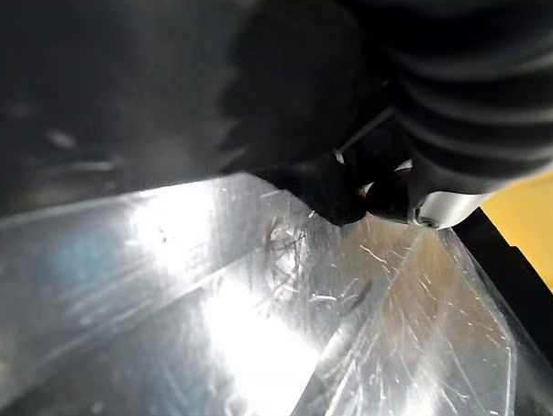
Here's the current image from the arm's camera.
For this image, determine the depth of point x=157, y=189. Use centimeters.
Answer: I'd estimate 7.6cm.
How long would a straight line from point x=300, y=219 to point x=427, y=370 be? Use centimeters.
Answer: Straight line: 9.5cm.
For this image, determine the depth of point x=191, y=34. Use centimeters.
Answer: I'd estimate 5.9cm.
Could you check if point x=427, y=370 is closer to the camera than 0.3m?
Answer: Yes
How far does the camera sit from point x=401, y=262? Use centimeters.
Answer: Point x=401, y=262 sits about 14.3cm away.
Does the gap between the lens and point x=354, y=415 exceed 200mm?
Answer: No
